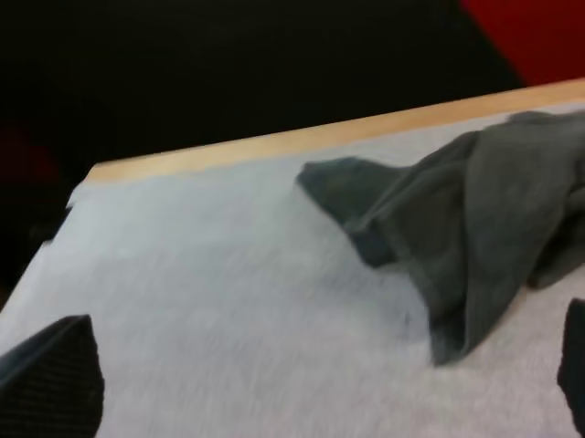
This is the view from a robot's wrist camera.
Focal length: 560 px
Query: Please determine whether the surface at (x=170, y=109) is closer to the camera than the surface at (x=207, y=255).
Result: no
Query: Please determine whether the surface at (x=118, y=88) is closer to the camera than the surface at (x=290, y=279).
Result: no
Query: Please determine whether the surface at (x=226, y=31) is closer to the camera than the surface at (x=35, y=53).
Result: yes
Query: Tell me how far into the scene the surface at (x=93, y=98) sits, measured from the camera. In inches, please.
Result: about 45.0 in
